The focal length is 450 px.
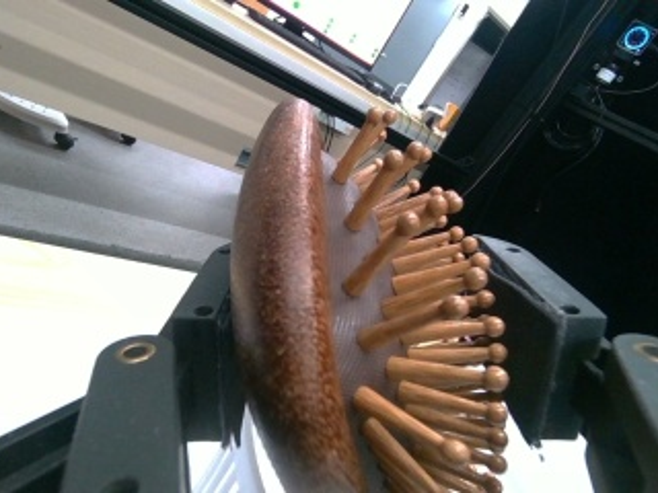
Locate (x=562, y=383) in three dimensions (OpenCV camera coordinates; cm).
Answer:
(4.1, 2.4, 7.9)

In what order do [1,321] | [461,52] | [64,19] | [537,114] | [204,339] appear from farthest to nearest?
[461,52] > [537,114] > [64,19] > [1,321] > [204,339]

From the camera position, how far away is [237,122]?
1.312 metres

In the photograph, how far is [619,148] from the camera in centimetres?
123.1

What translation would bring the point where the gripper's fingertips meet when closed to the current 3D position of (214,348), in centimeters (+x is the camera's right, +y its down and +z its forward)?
(-2.6, 1.0, -3.7)

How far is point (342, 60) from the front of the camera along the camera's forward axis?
1633 millimetres

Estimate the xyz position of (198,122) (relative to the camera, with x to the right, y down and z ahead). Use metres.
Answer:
(-0.377, -0.357, 1.272)

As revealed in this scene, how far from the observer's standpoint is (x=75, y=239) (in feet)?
4.028

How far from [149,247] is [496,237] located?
112.3 cm

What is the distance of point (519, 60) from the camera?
1215 mm

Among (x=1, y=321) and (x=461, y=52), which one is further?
(x=461, y=52)

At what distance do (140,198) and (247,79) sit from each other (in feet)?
2.119

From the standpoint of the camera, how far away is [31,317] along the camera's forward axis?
24.0cm

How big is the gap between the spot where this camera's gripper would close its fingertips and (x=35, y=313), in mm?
219

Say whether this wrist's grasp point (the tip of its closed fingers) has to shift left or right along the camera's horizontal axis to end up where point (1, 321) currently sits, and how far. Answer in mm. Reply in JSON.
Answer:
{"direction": "left", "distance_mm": 176}

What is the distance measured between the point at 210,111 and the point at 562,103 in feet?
3.297

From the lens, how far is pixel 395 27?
163.7cm

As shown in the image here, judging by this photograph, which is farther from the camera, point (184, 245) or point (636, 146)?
point (184, 245)

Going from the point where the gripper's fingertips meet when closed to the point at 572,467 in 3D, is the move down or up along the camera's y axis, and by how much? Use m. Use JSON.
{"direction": "down", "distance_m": 0.198}

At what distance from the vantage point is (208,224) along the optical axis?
5.572ft

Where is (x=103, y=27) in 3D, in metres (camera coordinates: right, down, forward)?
(-0.532, -0.517, 1.032)

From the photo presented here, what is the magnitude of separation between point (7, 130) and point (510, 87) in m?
1.611

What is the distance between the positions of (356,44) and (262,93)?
1.773 ft

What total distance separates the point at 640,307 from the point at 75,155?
1.825 m

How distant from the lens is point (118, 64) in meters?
1.096

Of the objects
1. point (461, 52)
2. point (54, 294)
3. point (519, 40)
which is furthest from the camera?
point (461, 52)
